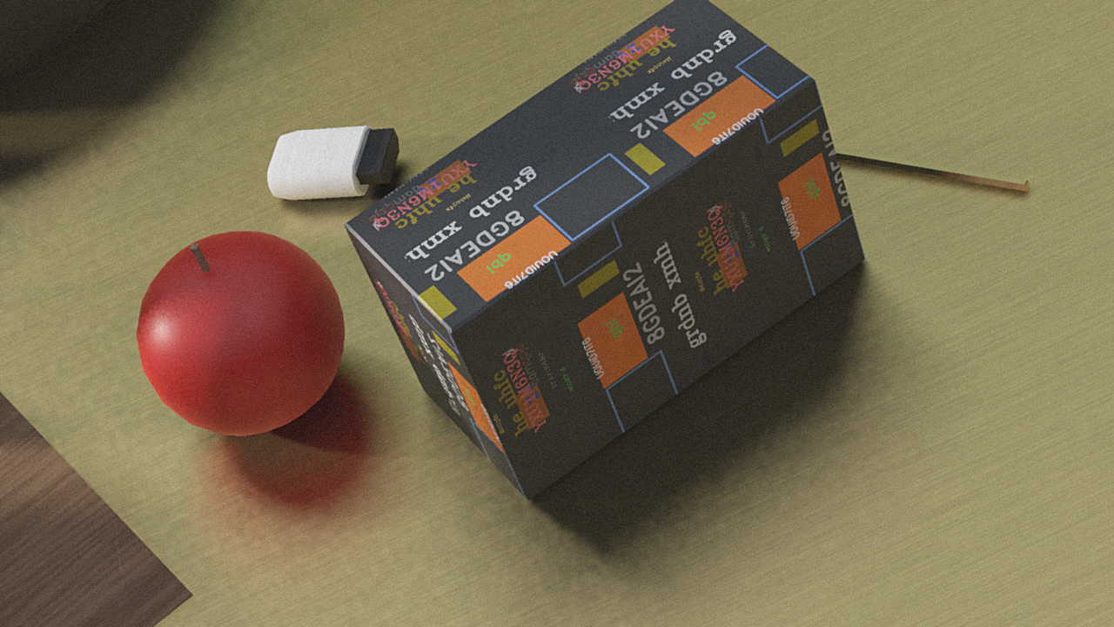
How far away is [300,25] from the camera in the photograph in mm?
946

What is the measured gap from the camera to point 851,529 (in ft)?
2.394

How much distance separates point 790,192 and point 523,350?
9.3 cm

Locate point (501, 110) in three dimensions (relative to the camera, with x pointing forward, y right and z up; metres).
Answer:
(0.886, -0.019, 0.068)

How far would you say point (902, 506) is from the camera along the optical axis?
2.396 feet

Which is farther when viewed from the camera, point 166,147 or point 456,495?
point 166,147

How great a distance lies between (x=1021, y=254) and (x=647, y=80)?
0.123 meters

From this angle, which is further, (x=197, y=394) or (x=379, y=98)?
(x=379, y=98)

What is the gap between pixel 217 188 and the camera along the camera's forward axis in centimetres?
89.9

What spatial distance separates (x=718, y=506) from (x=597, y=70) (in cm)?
13.1

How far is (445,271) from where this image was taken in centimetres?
73.0

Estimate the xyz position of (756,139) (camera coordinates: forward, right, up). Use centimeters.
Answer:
(74.1, 5.6, 4.9)

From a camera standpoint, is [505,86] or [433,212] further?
[505,86]

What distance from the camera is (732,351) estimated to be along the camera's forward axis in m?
0.783

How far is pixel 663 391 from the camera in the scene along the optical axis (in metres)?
0.775

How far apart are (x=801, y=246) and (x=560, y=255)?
88 mm

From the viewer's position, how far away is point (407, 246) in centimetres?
74.1
